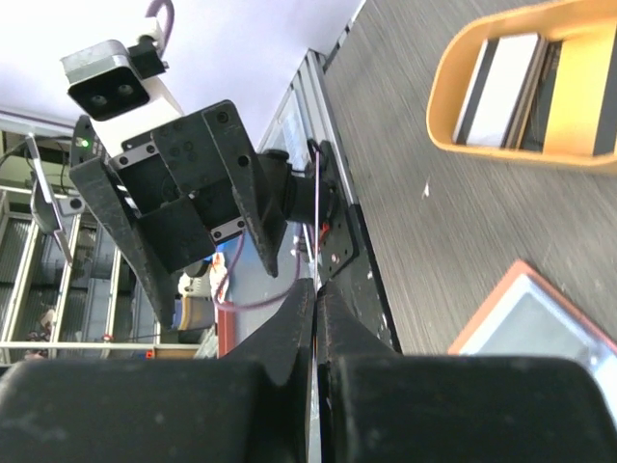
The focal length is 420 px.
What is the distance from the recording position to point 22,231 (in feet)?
12.988

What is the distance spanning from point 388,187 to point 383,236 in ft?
0.182

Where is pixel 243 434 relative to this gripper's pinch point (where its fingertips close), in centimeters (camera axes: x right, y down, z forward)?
(-0.8, -0.3, -11.5)

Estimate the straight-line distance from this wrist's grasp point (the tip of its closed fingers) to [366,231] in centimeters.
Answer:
36.2

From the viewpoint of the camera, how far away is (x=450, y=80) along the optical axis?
13.94 inches

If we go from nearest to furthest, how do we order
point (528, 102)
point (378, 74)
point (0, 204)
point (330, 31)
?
point (528, 102)
point (378, 74)
point (330, 31)
point (0, 204)

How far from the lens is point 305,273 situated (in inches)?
24.10

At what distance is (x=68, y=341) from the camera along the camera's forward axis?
3.596m

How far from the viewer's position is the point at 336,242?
1.755ft

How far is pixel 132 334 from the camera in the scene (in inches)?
150.76

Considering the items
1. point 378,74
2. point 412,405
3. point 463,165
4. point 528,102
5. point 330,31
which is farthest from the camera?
point 330,31

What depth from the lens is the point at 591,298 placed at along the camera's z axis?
257mm

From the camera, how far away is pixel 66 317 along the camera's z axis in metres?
3.696

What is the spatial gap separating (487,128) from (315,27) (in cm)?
46.9

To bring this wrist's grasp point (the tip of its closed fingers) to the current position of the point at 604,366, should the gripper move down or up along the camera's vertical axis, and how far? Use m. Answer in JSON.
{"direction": "down", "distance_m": 0.060}

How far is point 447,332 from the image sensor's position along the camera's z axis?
0.359 meters

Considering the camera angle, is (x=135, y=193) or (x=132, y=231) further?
(x=135, y=193)

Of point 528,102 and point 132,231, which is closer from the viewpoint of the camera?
point 132,231

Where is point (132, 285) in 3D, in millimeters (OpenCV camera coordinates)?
(-1702, 520, 4085)

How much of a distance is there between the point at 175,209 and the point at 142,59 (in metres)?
0.100

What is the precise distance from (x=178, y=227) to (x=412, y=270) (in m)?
0.228

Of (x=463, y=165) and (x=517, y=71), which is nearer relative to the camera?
(x=517, y=71)

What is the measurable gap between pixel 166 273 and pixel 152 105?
0.382ft

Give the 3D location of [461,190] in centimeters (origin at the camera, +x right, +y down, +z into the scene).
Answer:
(13.7, -3.7, 37.0)

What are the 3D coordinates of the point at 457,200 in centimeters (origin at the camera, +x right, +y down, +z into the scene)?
(13.4, -2.8, 37.1)

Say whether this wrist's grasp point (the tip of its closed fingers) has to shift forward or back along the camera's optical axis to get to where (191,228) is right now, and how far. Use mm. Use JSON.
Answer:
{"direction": "forward", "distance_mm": 159}

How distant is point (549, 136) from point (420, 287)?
175 millimetres
